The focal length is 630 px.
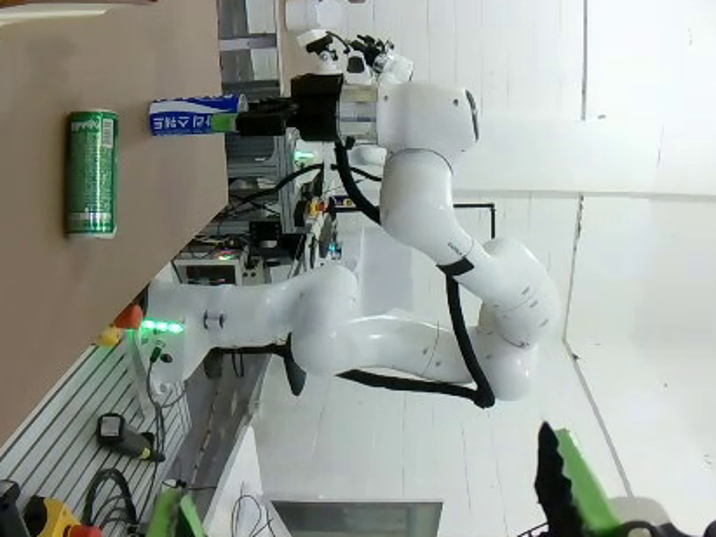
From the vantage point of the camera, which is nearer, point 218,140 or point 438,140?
point 438,140

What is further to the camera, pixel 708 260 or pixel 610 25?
pixel 708 260

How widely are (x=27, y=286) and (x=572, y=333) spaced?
4.387m

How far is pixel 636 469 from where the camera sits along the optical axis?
10.709ft

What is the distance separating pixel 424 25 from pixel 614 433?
280.0 centimetres

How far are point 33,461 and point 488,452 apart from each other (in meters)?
3.239

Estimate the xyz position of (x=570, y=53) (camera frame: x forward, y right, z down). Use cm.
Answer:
(375.2, 137.4, -138.2)

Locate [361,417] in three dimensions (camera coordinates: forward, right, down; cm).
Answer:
(406.6, 2.8, 97.6)

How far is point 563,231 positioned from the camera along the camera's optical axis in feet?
13.769

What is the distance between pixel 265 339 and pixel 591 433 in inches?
121.18

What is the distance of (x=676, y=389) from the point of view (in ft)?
12.556

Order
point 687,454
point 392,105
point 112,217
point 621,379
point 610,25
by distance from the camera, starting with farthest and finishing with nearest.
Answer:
point 621,379, point 610,25, point 687,454, point 392,105, point 112,217

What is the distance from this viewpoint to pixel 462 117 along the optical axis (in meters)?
0.785

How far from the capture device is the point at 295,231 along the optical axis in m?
2.744

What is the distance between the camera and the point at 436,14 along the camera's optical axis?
3779 millimetres

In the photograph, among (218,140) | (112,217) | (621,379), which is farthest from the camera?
(621,379)

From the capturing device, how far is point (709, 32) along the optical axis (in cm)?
352.5

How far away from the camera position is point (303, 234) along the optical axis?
2825mm

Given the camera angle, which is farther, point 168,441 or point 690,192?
point 690,192

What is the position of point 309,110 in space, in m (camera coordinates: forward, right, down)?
(0.810, -0.063, -0.207)

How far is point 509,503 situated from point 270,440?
5.184ft

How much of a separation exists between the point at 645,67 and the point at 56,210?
4.006 metres

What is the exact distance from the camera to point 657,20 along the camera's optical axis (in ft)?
11.709
